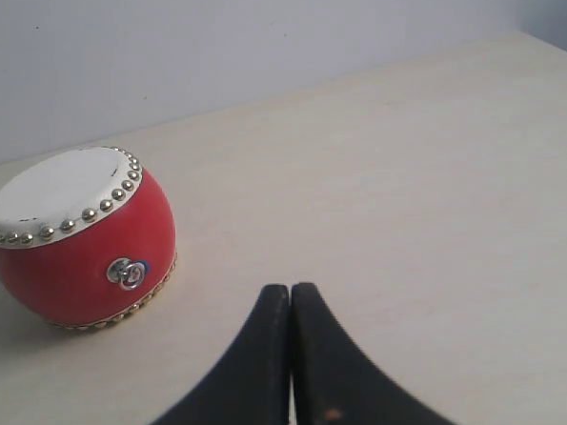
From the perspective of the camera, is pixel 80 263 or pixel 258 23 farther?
pixel 258 23

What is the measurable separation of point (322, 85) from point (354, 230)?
1.038 feet

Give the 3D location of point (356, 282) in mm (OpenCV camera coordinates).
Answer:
(55, 53, 359)

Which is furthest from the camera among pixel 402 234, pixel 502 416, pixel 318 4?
pixel 318 4

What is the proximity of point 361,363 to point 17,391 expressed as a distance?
1.150 feet

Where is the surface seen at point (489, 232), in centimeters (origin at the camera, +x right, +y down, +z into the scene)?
(16.1, 1.5, 37.1)

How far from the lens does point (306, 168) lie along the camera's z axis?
49.8 centimetres

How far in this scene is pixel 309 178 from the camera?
48.1 cm

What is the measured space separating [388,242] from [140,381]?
0.212 m

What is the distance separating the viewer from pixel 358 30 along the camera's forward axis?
2.031ft

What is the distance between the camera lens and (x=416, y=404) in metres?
0.070

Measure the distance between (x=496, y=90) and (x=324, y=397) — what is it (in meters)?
0.554

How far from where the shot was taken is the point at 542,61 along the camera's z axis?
572mm

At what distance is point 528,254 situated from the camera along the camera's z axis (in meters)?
0.346

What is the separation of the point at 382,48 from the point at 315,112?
0.478ft

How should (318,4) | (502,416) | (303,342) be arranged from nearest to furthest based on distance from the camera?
(303,342) < (502,416) < (318,4)

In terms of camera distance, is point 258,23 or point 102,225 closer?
point 102,225

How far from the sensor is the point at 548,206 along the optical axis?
37.9 centimetres

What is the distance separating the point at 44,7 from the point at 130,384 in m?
0.455

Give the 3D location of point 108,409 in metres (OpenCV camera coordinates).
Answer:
(-0.116, 0.129, 0.319)

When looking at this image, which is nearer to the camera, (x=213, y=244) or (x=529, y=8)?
(x=213, y=244)

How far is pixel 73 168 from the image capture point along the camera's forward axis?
14.51 inches

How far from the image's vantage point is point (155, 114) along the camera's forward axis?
0.656 metres
